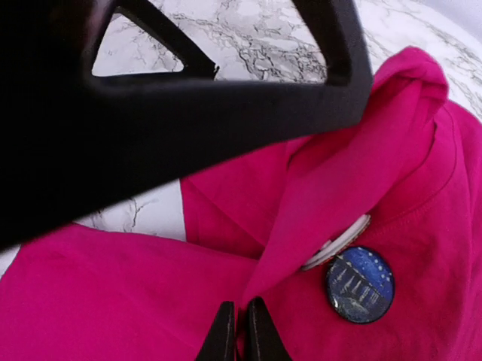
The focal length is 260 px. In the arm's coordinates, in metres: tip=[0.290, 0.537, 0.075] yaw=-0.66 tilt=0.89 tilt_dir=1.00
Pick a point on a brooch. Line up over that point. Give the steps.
Brooch: pixel (361, 284)
Going straight down, the gripper lands at: (238, 310)
Offset right in the image ~ 0.063 m
Offset up in the image ~ 0.006 m
Image right, in the arm's axes = (cos(yaw), sin(yaw)) = (cos(-0.66), sin(-0.66)) = (0.790, -0.613)
Image up, in the arm's axes = (-sin(yaw), cos(yaw)) = (0.613, 0.790)
Move = offset right * image right + offset up * image up = 0.063 * (0.790, -0.613) + 0.006 * (0.613, 0.790) = (0.053, -0.034) m
New position = tip + move = (0.290, 0.537) + (0.053, -0.034) = (0.343, 0.503) m
Length of the move = sqrt(0.053**2 + (-0.034)**2) = 0.063 m
Lined up before the move (within 0.02 m)? 0.063 >= 0.02, so no
